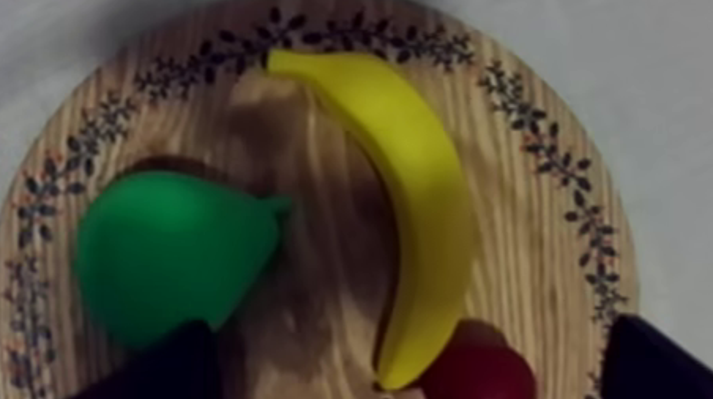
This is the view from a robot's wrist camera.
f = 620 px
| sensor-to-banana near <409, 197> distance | 9.5 inches |
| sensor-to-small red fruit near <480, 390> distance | 9.3 inches |
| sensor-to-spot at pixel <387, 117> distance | 9.4 inches |
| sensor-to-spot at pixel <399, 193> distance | 9.6 inches |
